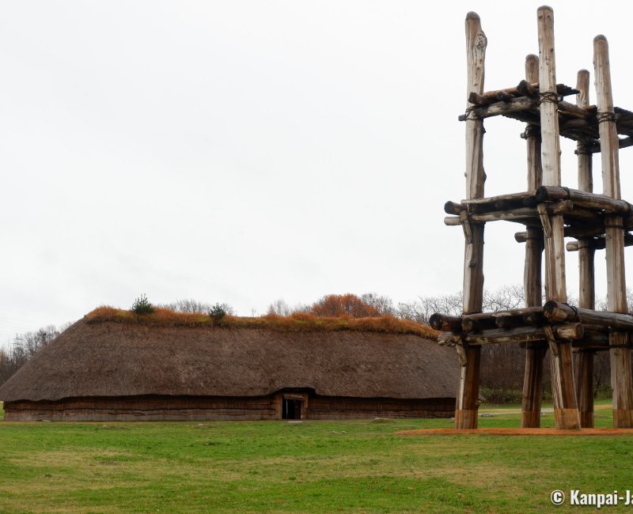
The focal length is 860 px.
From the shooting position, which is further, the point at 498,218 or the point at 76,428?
the point at 76,428

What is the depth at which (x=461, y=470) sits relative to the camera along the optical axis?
16.6 m

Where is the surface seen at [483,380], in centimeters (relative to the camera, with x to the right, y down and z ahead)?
(1419, 1050, 7262)

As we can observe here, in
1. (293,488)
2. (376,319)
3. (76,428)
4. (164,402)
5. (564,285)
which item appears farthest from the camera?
(376,319)

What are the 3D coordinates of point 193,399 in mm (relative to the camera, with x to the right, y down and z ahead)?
(-5598, 6498, 38969)

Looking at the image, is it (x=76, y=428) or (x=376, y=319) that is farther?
(x=376, y=319)

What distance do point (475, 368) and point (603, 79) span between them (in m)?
9.33

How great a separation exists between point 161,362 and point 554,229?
73.0 feet

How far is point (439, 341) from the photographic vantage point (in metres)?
24.2

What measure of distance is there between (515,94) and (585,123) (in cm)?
291

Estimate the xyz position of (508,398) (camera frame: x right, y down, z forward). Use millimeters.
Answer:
(14331, 10549, 63969)

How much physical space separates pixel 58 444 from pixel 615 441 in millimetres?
14318

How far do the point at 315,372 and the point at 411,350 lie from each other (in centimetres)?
663

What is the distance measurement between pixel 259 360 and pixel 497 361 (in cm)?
3986

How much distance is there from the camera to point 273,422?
36.7m

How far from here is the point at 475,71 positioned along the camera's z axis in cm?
2494

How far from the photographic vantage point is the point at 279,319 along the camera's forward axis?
149ft

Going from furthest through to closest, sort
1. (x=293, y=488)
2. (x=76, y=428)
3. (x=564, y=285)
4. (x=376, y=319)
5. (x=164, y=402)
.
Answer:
(x=376, y=319) > (x=164, y=402) > (x=76, y=428) > (x=564, y=285) > (x=293, y=488)

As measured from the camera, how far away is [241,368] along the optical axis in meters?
40.6

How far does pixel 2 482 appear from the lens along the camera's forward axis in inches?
603

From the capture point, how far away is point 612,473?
15305 mm

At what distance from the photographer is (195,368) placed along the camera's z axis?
3984 cm
